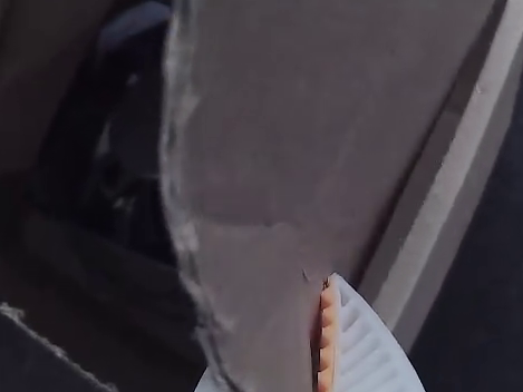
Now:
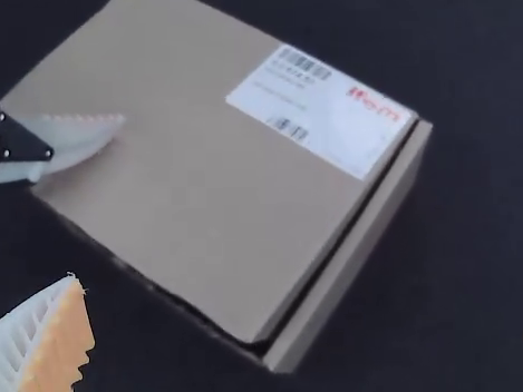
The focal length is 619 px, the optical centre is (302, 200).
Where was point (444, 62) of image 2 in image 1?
out of view
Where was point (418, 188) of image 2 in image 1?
[517, 129]
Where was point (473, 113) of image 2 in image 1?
out of view
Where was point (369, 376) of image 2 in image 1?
out of view
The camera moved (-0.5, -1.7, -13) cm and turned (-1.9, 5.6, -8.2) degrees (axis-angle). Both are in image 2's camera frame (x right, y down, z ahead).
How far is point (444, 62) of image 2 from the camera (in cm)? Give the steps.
In image 1: out of view, so can't triangulate
Estimated depth ~ 37.1 cm
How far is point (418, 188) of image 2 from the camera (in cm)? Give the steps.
In image 1: (517, 129)
Lens distortion: too large to triangulate
Estimated depth ~ 34.9 cm
